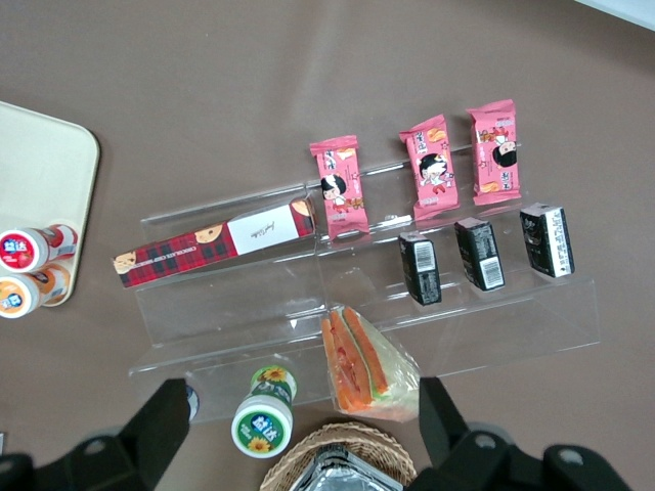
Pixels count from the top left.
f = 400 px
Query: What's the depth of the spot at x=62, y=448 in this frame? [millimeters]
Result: 623mm
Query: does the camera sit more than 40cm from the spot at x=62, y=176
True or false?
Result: true
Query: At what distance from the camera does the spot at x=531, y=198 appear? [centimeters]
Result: 54.7cm
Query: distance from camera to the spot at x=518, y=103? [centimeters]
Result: 52.9cm
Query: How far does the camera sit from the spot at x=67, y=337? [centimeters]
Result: 59.2cm
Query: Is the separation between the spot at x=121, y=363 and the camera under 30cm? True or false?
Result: false
